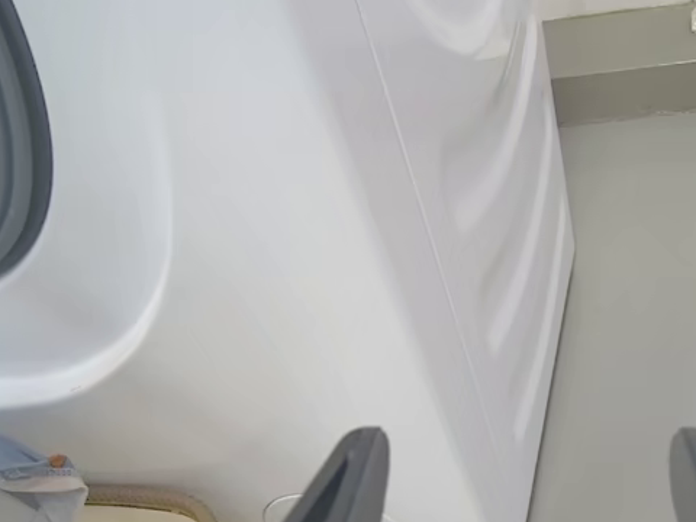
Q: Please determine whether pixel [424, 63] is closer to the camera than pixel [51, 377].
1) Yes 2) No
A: 1
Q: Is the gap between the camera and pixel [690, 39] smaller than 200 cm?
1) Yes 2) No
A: 1
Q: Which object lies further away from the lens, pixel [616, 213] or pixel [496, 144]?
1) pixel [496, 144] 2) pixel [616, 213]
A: 2
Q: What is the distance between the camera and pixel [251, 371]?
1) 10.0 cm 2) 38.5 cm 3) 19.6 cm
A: 2
